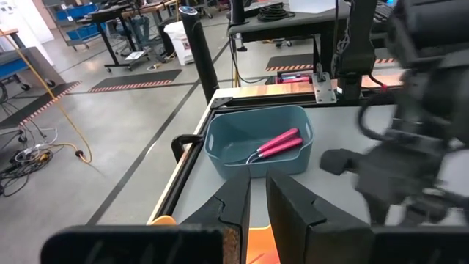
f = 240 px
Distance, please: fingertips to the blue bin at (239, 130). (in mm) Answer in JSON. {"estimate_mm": 439}
